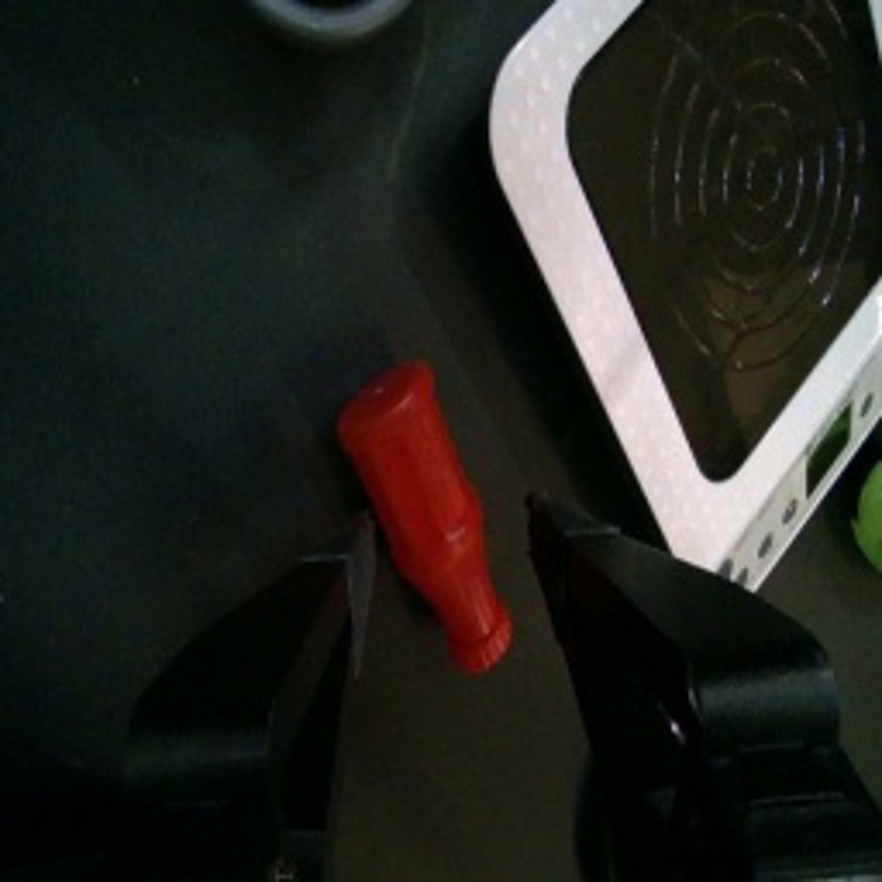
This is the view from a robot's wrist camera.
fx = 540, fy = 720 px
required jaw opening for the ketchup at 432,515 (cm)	3
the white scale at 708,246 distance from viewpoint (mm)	156
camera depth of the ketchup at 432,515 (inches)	6
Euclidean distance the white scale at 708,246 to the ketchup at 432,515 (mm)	99
